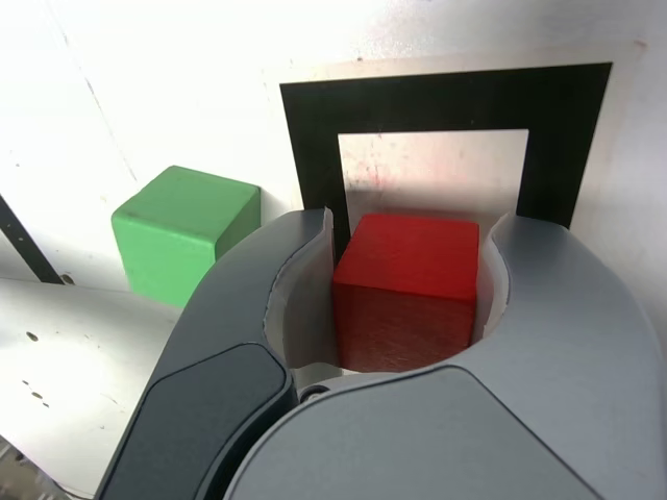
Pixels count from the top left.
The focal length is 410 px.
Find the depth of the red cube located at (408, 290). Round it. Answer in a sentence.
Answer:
The distance from the camera to the red cube located at (408, 290) is 11 cm.
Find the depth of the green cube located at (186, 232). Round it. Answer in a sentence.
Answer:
The distance from the camera to the green cube located at (186, 232) is 14 cm.
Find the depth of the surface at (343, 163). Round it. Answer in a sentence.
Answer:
The distance from the camera to the surface at (343, 163) is 15 cm.
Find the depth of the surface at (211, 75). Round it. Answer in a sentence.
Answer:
The distance from the camera to the surface at (211, 75) is 14 cm.
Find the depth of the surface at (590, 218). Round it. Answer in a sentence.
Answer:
The distance from the camera to the surface at (590, 218) is 14 cm.
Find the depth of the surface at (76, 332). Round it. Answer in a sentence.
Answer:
The distance from the camera to the surface at (76, 332) is 29 cm.
